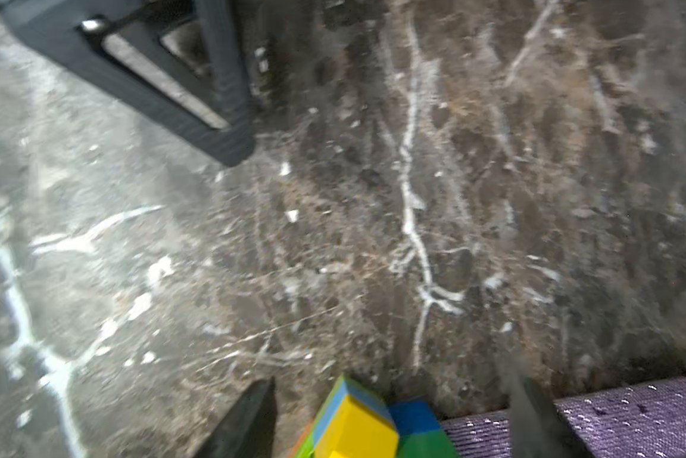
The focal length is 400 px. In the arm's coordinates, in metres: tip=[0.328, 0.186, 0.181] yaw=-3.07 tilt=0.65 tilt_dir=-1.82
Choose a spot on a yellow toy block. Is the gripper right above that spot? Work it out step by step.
Yellow toy block: at (356, 446)
Going straight down, the gripper lands at: (324, 294)
Error right in the picture ≈ 0.013 m
Error up in the picture ≈ -0.059 m
Picture right, in the arm's axes = (cos(yaw), sin(yaw)) = (cos(-3.07), sin(-3.07)) = (-0.997, -0.072)
Picture up, in the arm's axes = (-sin(yaw), cos(yaw)) = (0.072, -0.997)
Move = error right × picture right + error up × picture up = 0.013 × (-0.997, -0.072) + (-0.059) × (0.072, -0.997) = (-0.017, 0.058) m
Target = tip + move = (0.328, 0.186) + (-0.017, 0.058) = (0.311, 0.244) m
Length of the move = √((-0.017)² + 0.058²) = 0.060 m
Lined up (within 0.02 m)? 0.060 ≥ 0.02, so no
